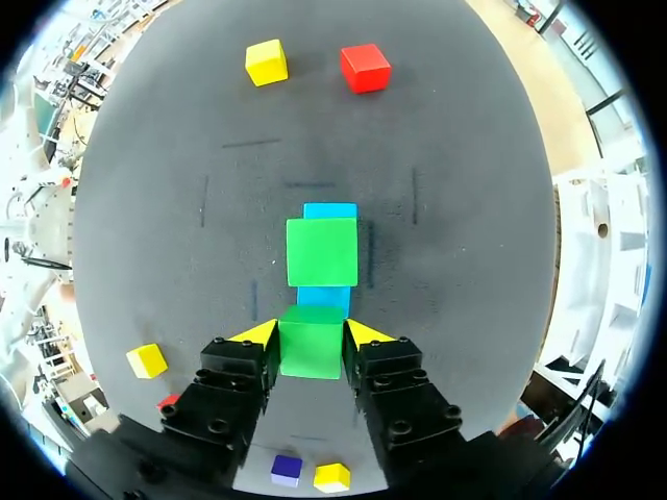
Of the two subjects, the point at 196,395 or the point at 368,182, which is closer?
the point at 196,395

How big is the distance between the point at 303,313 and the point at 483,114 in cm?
22.7

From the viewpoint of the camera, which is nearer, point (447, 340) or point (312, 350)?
point (312, 350)

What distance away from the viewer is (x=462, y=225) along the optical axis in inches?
5.56

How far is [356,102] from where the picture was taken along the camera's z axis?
0.149 metres

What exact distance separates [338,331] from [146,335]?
0.222 meters

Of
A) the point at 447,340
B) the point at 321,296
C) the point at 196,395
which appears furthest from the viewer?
the point at 447,340

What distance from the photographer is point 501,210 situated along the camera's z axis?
0.448ft

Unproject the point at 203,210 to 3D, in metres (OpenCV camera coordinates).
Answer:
(-0.093, -0.026, 0.161)

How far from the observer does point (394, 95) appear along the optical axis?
146mm

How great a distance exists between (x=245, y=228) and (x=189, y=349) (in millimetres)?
130

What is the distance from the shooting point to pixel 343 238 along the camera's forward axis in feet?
0.301

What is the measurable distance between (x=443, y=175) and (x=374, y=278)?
0.310 ft

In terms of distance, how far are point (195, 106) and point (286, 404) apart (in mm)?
295

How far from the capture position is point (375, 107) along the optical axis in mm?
148

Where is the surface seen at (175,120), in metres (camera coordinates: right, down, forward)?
(-0.148, -0.127, 0.167)

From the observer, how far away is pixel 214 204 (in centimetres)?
16.0

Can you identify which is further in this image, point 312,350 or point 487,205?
point 487,205

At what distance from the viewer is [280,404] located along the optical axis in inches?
6.09

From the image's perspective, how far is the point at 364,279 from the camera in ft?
0.488

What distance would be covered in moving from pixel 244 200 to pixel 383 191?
102 millimetres

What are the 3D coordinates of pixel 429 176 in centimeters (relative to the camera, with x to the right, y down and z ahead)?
(8.3, -4.9, 14.4)

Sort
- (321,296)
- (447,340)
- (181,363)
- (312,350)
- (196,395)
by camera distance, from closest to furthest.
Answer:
1. (196,395)
2. (312,350)
3. (321,296)
4. (447,340)
5. (181,363)
